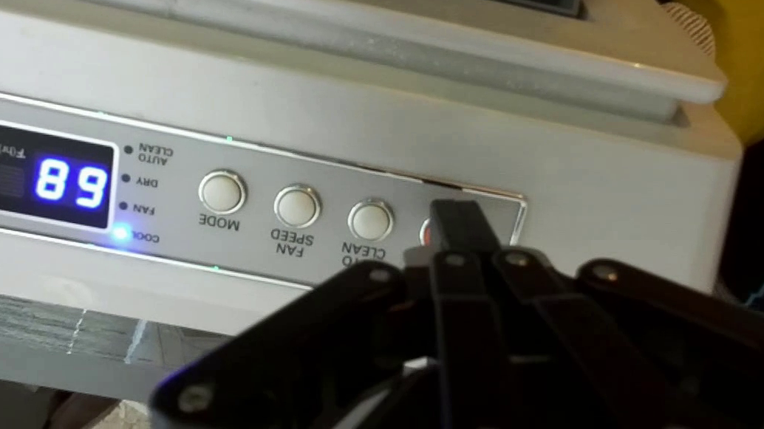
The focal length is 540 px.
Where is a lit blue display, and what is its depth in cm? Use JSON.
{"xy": [54, 177], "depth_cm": 18.1}
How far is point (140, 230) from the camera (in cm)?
18.7
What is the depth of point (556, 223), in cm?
18.7
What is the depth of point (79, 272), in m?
0.191
